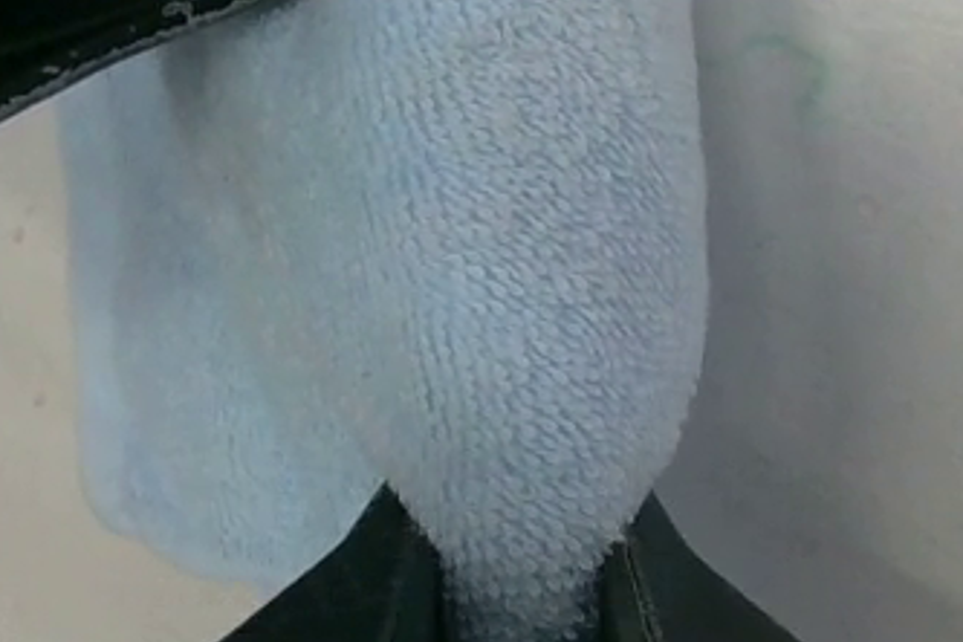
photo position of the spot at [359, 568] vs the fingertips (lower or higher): lower
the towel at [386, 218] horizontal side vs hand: left
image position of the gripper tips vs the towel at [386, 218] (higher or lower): lower
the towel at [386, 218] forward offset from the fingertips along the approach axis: 0.8 cm
